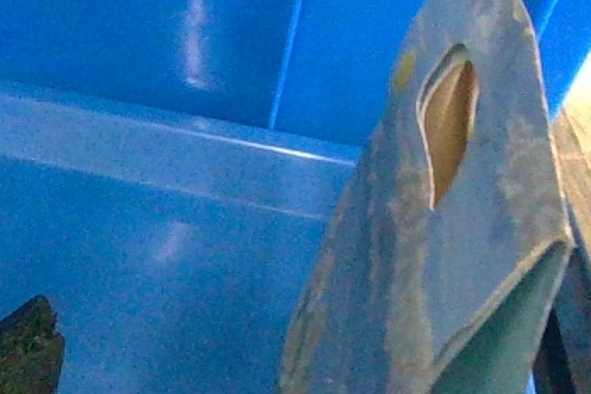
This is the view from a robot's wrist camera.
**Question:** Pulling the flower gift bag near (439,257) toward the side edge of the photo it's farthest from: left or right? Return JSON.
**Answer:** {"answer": "left"}

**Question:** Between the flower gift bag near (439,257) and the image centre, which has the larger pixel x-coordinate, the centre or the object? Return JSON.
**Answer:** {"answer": "the object"}

